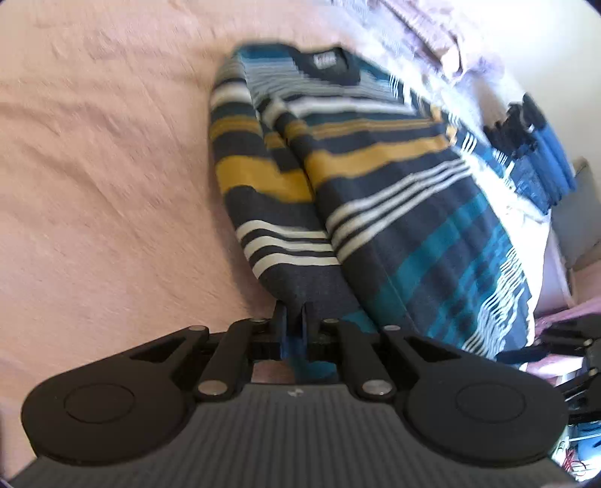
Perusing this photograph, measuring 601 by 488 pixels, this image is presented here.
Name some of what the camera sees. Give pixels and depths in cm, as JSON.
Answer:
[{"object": "pink bedspread", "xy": [94, 169], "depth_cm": 17.8}]

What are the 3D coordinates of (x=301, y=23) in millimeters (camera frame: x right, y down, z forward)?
(-1, -454, 426)

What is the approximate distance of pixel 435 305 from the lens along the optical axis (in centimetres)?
27.5

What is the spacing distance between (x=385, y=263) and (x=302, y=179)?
11.6 centimetres

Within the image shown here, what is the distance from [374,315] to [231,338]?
0.574 feet

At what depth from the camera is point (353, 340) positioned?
0.087 meters

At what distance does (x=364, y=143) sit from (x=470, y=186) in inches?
9.85

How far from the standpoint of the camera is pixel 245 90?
0.254m

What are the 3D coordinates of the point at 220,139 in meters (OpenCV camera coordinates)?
(-0.071, -0.096, 0.226)

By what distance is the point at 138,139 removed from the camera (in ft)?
0.663

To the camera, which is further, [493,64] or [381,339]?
[493,64]

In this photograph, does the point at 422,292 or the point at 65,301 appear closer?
the point at 65,301

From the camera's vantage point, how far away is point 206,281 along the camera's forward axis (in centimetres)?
20.8

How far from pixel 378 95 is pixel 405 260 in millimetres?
329

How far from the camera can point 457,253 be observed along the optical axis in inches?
13.10

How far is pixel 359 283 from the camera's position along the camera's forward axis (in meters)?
0.241

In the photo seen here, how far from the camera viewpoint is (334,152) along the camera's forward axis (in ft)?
1.019

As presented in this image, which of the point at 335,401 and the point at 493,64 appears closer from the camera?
the point at 335,401
